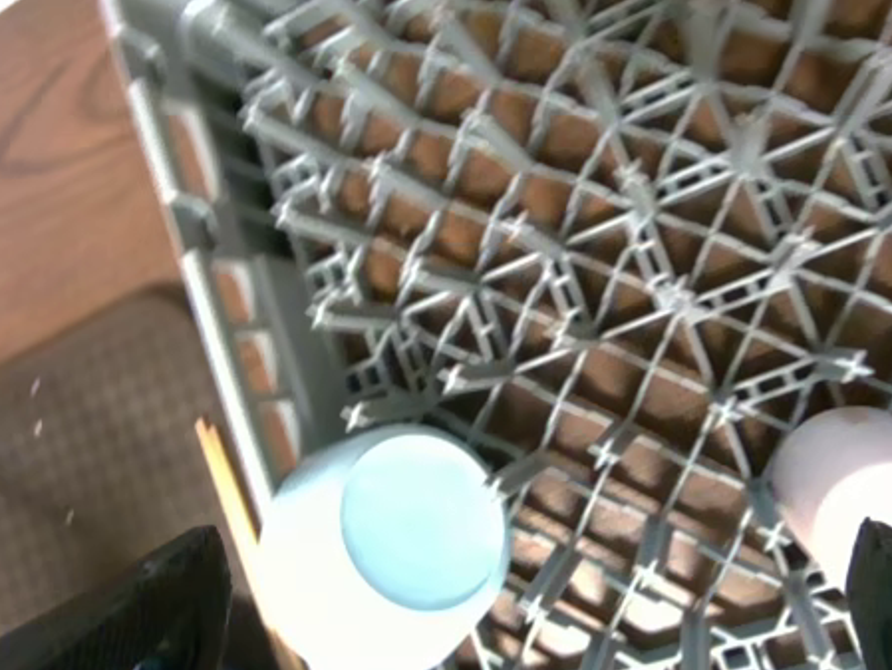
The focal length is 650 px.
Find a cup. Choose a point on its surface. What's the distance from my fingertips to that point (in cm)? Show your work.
Where the fingertips would meet: at (542, 579), depth ≈ 9.5 cm
Cup: at (384, 541), depth ≈ 27.8 cm
Ahead = object depth − fingertip depth = 27.8 − 9.5 = 18.3 cm
Right of the fingertips ≈ -6.9 cm
Down from the fingertips ≈ 5.1 cm
Straight-line distance = √(ahead² + right² + down²) = √(18.3² + (-6.9)² + 5.1²) = 20.2 cm
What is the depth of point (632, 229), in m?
0.346
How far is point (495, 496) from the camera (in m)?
0.285
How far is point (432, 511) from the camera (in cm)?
29.7
